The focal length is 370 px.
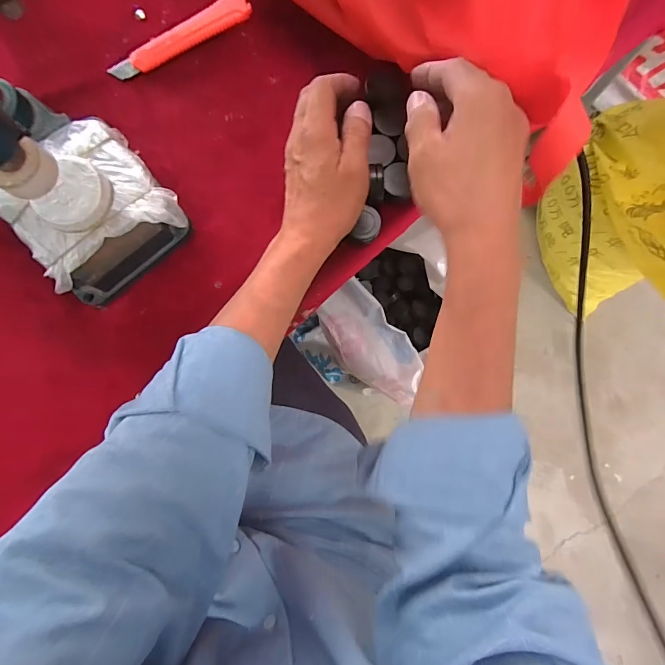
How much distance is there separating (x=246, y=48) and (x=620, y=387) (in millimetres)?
1190

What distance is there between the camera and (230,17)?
0.35m

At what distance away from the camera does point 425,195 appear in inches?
8.94

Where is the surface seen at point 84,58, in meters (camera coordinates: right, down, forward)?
(-0.237, -0.263, 0.361)

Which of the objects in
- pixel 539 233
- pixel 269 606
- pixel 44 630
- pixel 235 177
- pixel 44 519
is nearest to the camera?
pixel 44 630

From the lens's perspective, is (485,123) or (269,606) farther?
(269,606)

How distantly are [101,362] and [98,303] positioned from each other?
2.11 inches

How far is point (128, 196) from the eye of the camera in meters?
0.31

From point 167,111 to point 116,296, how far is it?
18.4 centimetres

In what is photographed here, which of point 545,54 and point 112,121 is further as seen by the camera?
point 112,121

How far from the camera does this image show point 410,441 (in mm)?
262

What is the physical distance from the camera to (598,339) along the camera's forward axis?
3.355 ft

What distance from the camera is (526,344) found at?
41.04 inches

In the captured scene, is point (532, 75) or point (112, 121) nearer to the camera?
point (532, 75)

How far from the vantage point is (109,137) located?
326mm

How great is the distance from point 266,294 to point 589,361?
1.10 metres

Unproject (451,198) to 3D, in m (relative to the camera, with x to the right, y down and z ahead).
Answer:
(0.071, -0.079, 0.216)

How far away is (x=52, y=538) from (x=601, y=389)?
4.060 ft

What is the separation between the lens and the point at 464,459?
0.23 m

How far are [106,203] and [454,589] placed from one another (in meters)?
0.37

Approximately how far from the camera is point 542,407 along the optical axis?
1022mm

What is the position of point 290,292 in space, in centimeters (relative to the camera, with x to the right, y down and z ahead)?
(-3.1, -3.0, 28.2)

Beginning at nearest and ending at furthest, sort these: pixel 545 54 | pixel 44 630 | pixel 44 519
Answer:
pixel 44 630, pixel 44 519, pixel 545 54
